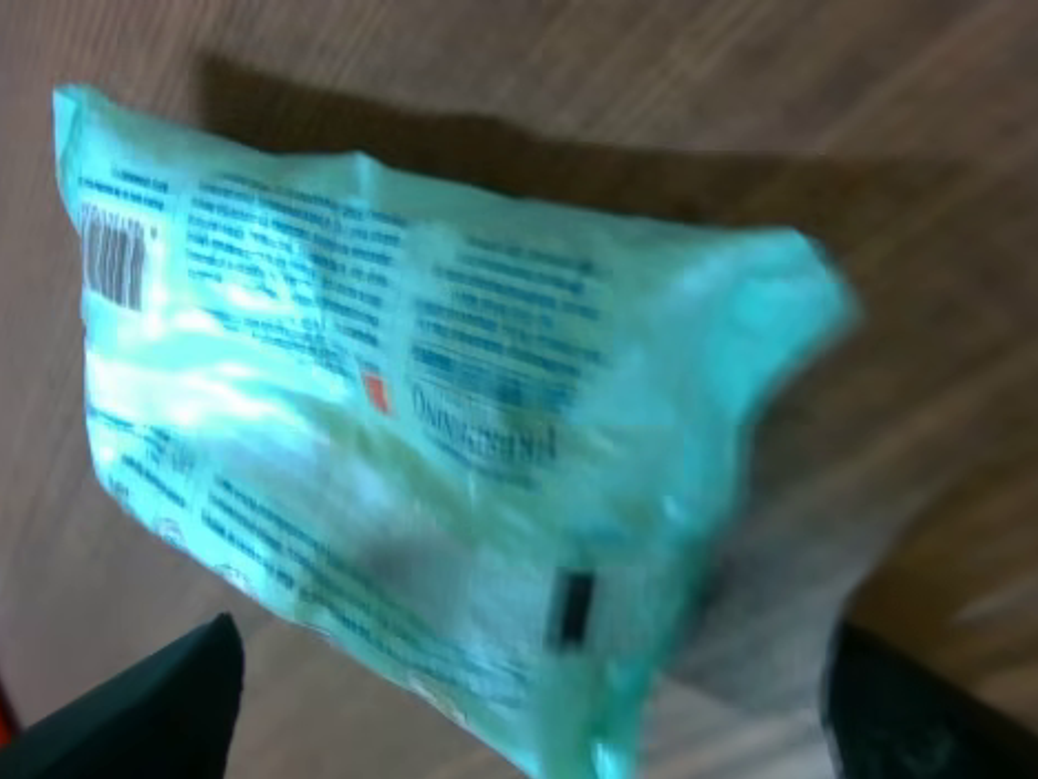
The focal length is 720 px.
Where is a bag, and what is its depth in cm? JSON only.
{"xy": [432, 375], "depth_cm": 8.2}
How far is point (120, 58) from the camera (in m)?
0.141
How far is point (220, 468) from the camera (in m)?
0.109
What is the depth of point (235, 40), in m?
0.123
